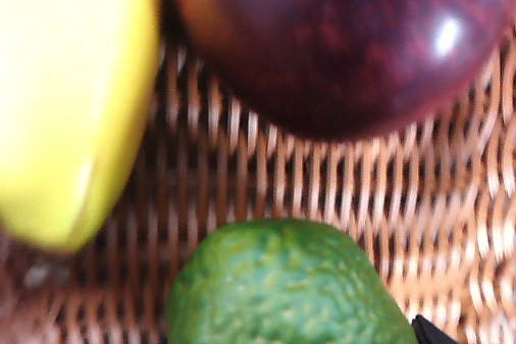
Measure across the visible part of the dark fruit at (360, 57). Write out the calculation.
True span ~ 5.4 cm
Edges: (203, 57), (488, 57)
Apparent span = 488 - 203 = 285 px
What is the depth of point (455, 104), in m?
0.14
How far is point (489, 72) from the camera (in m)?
0.14
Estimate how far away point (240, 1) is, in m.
0.07
